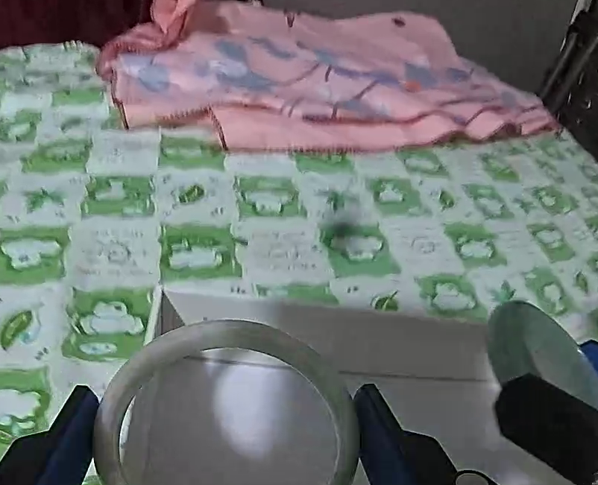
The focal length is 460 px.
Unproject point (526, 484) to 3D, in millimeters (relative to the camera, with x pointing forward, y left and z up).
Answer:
(178, -114, -111)

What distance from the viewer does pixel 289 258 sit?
25.5cm

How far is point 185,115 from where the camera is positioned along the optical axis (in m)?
0.316

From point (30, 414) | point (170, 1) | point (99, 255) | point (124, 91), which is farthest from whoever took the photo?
point (170, 1)

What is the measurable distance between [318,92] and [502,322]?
1.009 feet

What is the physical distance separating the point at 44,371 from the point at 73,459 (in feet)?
0.332

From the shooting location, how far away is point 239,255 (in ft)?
0.814

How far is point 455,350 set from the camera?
0.200 metres

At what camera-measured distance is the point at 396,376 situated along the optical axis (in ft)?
0.680

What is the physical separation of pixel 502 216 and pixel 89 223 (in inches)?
11.87

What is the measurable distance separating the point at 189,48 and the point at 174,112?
5.29 inches

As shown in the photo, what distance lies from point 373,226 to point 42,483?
25.1 centimetres

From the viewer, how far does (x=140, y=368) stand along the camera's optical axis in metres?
0.114

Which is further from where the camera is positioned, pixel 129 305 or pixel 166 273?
pixel 166 273

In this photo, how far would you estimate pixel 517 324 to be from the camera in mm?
139

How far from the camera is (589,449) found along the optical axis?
81 millimetres

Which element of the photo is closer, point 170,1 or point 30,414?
point 30,414

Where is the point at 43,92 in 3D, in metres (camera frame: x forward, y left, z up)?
(0.332, 0.211, 0.134)

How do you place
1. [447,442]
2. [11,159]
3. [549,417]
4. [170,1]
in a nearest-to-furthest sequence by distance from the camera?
[549,417]
[447,442]
[11,159]
[170,1]

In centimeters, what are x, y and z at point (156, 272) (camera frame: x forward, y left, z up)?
(22.5, 7.2, -1.5)

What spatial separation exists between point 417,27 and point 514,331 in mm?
650

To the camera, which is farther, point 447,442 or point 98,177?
point 98,177

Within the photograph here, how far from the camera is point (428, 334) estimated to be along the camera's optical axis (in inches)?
7.48
